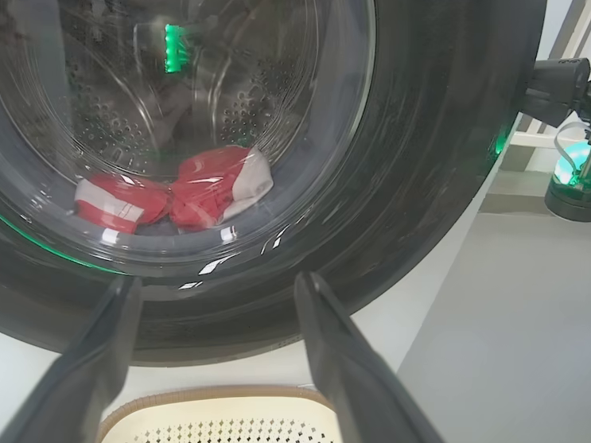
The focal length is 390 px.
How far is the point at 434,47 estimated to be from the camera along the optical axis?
0.276 meters

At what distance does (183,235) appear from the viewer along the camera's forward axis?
359 millimetres

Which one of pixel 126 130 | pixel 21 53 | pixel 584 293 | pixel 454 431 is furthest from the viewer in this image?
pixel 584 293

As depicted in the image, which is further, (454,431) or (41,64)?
(454,431)

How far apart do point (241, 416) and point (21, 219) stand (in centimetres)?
33.4

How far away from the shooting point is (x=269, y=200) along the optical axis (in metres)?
0.371

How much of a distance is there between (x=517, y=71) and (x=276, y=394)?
384mm

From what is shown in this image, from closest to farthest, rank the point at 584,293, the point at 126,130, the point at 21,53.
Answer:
the point at 21,53
the point at 126,130
the point at 584,293

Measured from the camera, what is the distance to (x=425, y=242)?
33.2cm

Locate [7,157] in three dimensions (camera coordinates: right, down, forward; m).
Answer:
(-0.236, -0.055, 0.284)

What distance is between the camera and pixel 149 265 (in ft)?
1.118

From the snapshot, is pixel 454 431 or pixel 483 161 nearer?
pixel 483 161

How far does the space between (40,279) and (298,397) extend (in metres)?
0.319

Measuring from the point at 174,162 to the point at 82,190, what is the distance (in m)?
0.094

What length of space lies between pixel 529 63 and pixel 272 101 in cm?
18.9

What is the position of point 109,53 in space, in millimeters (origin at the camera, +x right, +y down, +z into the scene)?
(-157, -144, 314)

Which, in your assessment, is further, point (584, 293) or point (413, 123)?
point (584, 293)

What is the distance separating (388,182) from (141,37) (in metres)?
0.234

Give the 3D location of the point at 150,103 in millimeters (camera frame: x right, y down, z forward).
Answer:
(-133, -109, 347)

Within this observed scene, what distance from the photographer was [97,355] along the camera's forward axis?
0.068m

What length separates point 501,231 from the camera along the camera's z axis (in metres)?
1.372

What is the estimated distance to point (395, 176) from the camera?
31.3 centimetres

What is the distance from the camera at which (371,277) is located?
34.4 cm
